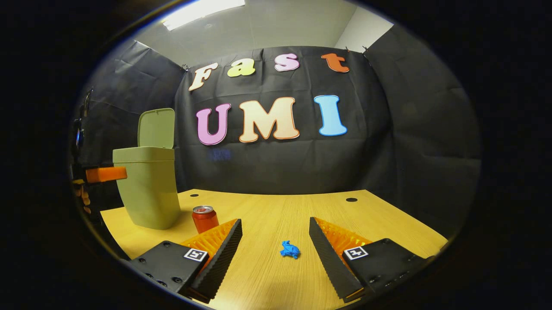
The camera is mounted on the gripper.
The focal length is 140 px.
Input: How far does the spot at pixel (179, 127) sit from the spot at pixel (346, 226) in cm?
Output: 124.1
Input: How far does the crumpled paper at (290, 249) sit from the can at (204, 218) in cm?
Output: 21.3
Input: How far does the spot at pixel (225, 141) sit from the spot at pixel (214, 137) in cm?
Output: 9.1
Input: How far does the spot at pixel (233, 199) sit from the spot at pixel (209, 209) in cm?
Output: 37.3
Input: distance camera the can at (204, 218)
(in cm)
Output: 28.9
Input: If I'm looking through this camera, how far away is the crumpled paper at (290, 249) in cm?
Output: 26.1
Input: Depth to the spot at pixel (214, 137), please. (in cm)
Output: 81.9
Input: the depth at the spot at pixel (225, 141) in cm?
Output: 80.4
